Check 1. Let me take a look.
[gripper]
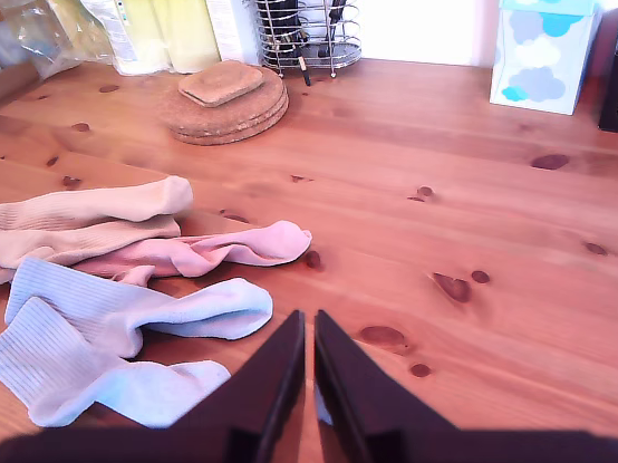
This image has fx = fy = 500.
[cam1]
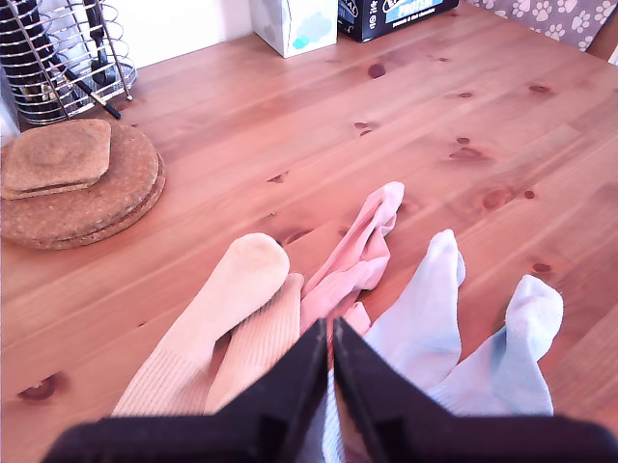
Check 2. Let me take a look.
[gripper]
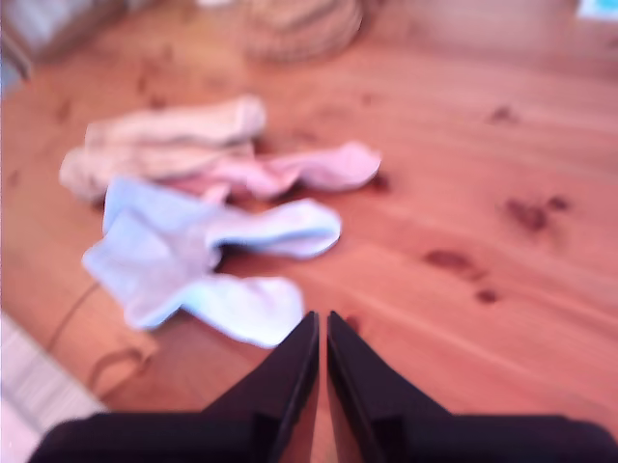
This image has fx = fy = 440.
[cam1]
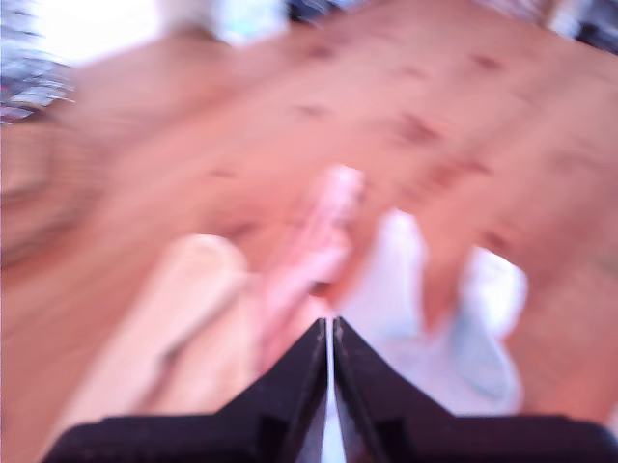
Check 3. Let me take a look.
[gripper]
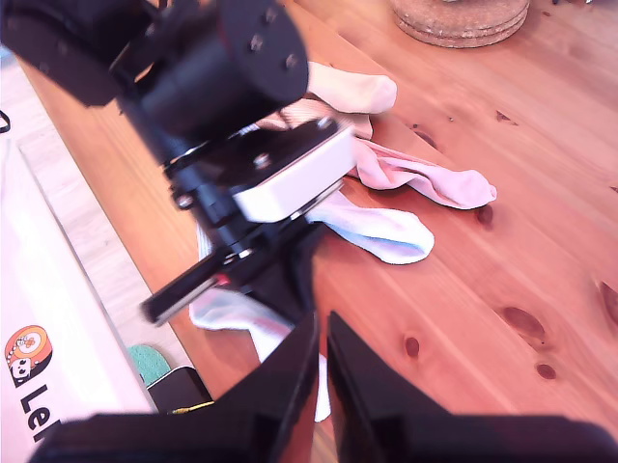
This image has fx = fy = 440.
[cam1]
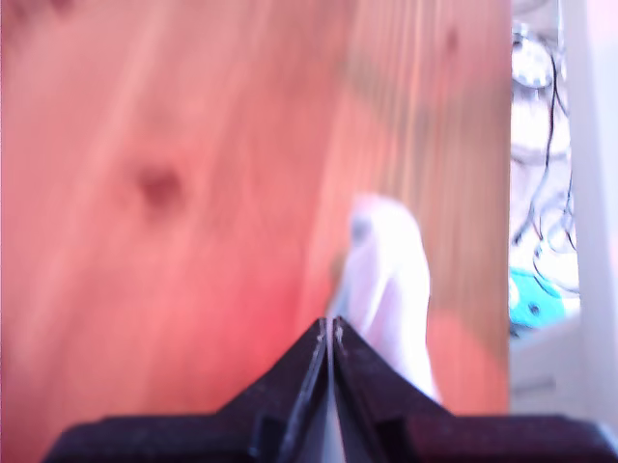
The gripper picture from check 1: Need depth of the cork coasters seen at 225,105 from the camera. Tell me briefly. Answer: 67.3 cm from the camera.
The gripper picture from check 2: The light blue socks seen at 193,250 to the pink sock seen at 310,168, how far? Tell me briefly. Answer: About 13.4 cm.
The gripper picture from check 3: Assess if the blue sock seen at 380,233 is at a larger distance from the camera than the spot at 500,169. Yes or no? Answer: no
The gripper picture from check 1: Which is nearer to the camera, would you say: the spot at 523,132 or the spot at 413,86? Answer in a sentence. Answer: The closer one is the spot at 523,132.
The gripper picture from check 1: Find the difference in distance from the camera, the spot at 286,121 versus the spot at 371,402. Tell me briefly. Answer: 60.4 cm more distance.
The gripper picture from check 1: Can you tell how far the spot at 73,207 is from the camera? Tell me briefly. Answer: Roughly 53.5 cm.
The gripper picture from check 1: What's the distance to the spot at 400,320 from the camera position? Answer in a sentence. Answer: That's 41.4 cm.
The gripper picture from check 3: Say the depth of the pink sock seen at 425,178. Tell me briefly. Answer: Maybe 41.2 cm.
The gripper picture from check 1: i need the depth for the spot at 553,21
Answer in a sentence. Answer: It's 55.3 cm away.
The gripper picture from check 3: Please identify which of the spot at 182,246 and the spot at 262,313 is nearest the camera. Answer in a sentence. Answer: Pretty sure it's the spot at 262,313.
